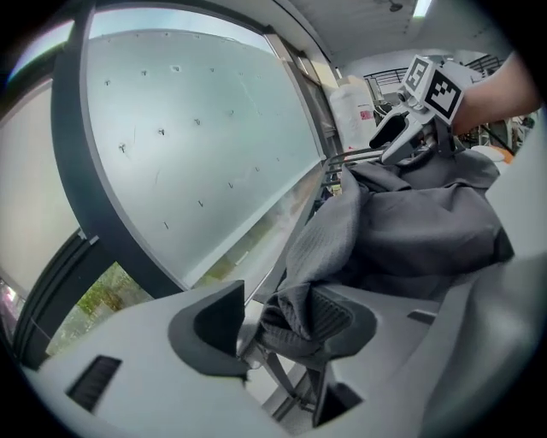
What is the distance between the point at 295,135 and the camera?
3.111 ft

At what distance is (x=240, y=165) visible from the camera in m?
0.580

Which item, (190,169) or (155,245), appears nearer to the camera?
(155,245)

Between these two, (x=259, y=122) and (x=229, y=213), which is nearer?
(x=229, y=213)

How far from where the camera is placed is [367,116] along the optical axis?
59.4cm

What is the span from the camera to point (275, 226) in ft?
3.094

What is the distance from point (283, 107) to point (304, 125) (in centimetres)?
34.7

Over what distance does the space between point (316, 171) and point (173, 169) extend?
1.290 meters

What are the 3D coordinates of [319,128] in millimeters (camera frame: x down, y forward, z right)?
(-972, 1186, 486)

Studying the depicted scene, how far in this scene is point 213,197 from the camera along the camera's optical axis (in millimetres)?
489

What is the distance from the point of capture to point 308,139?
1.147m

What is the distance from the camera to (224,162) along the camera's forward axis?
0.516 m

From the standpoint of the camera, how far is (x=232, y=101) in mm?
507

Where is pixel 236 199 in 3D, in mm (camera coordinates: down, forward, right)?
(-87, 572, -172)

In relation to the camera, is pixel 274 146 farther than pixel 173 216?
Yes

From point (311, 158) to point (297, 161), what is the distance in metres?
0.312

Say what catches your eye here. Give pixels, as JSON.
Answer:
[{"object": "garment", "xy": [411, 230]}]

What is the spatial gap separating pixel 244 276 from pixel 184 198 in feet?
1.744
